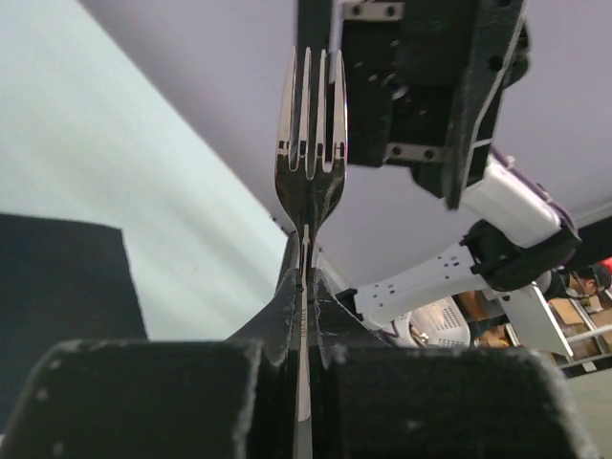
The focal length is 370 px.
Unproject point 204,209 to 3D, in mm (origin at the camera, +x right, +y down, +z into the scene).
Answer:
(-180, -38, 640)

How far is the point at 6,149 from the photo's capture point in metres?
0.396

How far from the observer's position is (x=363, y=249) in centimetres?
95.3

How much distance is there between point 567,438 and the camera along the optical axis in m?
0.030

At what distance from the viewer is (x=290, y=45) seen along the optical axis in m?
0.677

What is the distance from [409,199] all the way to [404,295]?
1.124 ft

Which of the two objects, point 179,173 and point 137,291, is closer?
point 137,291

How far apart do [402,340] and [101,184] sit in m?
0.778

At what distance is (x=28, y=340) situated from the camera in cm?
33.3

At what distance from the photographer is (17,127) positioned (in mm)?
417

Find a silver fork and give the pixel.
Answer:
(308,143)

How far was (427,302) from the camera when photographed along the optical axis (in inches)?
22.43

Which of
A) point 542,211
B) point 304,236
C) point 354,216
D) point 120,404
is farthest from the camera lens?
point 354,216

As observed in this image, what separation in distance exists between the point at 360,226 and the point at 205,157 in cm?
39.8

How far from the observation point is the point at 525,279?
1.580 feet

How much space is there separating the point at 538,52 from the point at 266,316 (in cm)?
77.1

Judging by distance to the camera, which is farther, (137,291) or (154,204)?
(154,204)

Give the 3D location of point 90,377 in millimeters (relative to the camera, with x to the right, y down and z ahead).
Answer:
(-20, 13, 33)
